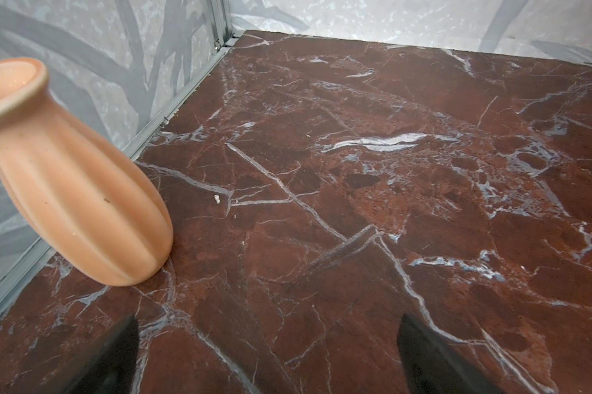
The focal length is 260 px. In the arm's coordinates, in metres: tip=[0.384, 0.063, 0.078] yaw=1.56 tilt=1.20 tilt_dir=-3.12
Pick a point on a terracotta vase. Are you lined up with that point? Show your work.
Terracotta vase: pixel (57, 191)
Where the gripper would land if it went straight down: (274, 368)
Offset right in the picture: about -0.087 m
Offset up in the picture: about 0.047 m
Picture right, in the arm's axes = (cos(yaw), sin(yaw)) = (cos(1.56), sin(1.56)) = (0.011, 1.000)
Picture up, in the arm's axes = (-sin(yaw), cos(yaw)) = (-1.000, 0.011)
Move = offset right * picture right + offset up * picture up = -0.087 * (0.011, 1.000) + 0.047 * (-1.000, 0.011) = (-0.048, -0.086) m
Target = tip + move = (0.384, 0.063) + (-0.048, -0.086) = (0.336, -0.023) m
Distance to move = sqrt((-0.048)^2 + (-0.086)^2) = 0.098 m
Lined up (within 0.02 m)? 0.098 >= 0.02, so no
